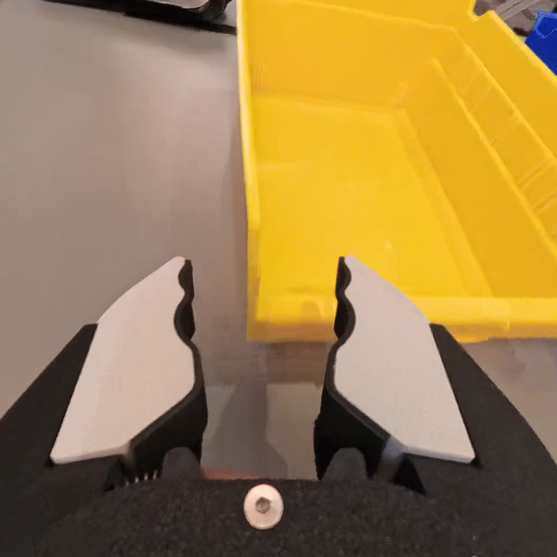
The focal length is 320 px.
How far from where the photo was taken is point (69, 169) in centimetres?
23.9

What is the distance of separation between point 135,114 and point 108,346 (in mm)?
274

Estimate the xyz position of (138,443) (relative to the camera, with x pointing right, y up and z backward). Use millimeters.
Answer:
(-27, -32, -60)

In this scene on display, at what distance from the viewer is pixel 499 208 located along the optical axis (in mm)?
249

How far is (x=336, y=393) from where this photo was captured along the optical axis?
7.1 cm

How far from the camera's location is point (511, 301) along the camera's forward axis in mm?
182

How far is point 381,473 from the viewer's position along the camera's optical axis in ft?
0.218

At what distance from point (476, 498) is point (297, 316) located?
10.4 centimetres

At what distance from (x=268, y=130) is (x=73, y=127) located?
16.6 centimetres

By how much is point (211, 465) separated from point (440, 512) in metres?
0.136

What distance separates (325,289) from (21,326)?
7.16 inches

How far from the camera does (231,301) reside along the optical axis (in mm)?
206

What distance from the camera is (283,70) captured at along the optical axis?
32.1 cm

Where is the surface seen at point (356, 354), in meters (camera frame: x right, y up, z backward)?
(0.019, -0.019, -0.081)

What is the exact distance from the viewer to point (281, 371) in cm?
18.9

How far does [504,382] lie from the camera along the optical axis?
213 mm

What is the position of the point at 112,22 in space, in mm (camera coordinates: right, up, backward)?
(-187, 286, -359)
